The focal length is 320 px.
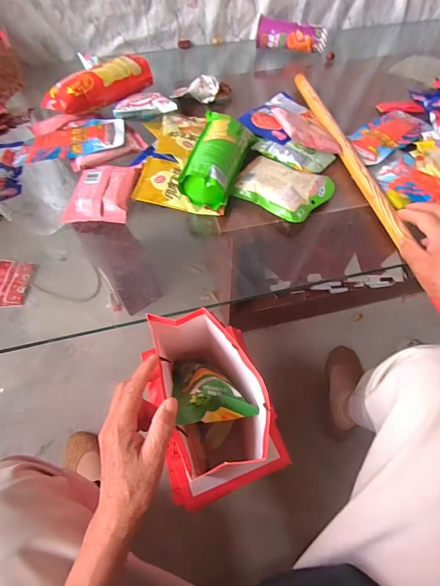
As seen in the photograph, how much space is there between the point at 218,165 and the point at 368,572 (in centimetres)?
54.4

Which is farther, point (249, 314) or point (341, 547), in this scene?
point (249, 314)

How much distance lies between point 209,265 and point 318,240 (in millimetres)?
816

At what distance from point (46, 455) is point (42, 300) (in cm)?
42.6

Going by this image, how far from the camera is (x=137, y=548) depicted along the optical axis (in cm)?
62.4

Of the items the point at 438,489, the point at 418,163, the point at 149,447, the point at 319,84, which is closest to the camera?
the point at 149,447

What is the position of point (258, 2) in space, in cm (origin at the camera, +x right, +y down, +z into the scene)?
(9.6, -72.6, 80.8)

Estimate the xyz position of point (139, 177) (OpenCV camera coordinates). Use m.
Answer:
(-0.138, -0.198, 0.554)

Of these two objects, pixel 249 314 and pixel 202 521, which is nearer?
pixel 202 521

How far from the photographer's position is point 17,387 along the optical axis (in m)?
0.876

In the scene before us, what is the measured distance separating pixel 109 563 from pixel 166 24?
3.402ft

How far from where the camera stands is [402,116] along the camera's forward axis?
0.656 meters

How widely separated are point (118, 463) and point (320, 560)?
268 millimetres

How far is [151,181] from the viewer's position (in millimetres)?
545

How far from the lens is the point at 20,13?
2.357 feet

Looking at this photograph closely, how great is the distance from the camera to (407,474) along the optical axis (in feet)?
1.222

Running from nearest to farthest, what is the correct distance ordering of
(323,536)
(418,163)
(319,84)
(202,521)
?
(323,536) → (418,163) → (202,521) → (319,84)

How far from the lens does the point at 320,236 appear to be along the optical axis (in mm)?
1603

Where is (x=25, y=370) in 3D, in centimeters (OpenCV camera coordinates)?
(-53.1, 21.2, 88.3)

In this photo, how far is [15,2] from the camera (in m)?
0.682

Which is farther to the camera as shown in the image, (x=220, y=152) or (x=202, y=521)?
(x=202, y=521)

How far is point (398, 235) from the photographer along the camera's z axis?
487 mm

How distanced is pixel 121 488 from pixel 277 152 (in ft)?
1.810
